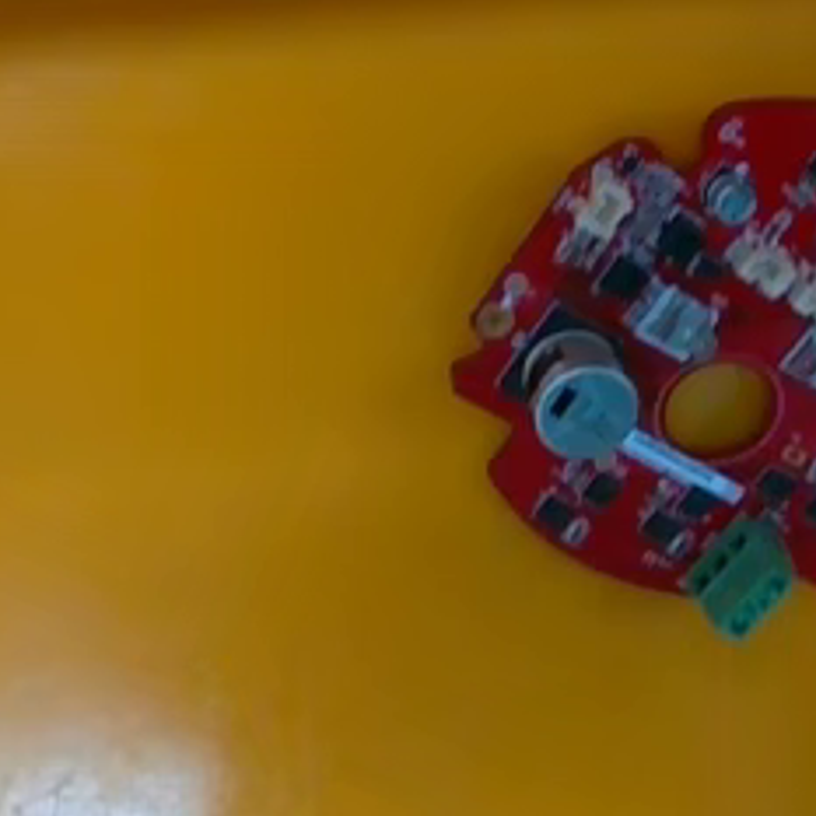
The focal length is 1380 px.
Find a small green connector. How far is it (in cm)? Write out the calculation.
Location: (744, 576)
Edge pixels: (705, 613), (779, 538)
Size in pixels = √((779 - 705)² + (613 - 538)²) = 105 px
Real size ≈ 1.8 cm
Distance from the camera = focal length · real size / size in pixels = 1380 · 1.8 / 105 = 23.7 cm
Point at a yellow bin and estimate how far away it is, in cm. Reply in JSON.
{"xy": [5, 47], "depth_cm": 21.1}
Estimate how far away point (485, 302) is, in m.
0.22
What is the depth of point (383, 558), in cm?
24.6
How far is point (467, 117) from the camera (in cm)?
21.9
